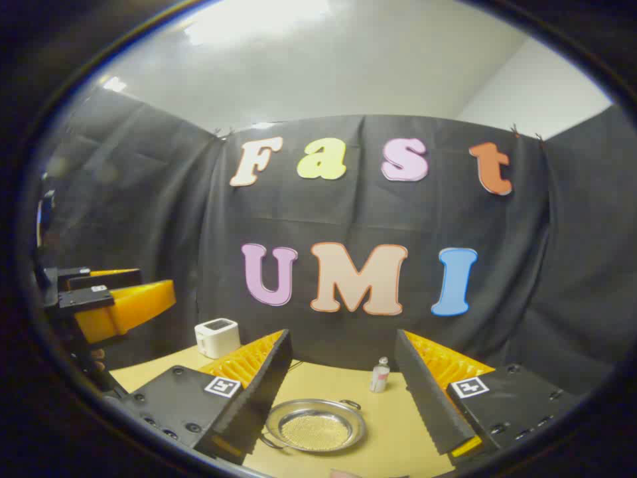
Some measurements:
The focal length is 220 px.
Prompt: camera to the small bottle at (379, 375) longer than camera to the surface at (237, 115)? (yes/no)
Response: No

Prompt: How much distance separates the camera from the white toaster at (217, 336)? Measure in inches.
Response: 29.6 in

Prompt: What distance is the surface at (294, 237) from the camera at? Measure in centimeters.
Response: 90.8 cm

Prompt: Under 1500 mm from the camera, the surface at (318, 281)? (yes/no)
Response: Yes

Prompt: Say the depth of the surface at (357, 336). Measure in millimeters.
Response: 787 mm

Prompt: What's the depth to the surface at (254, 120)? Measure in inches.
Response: 61.2 in

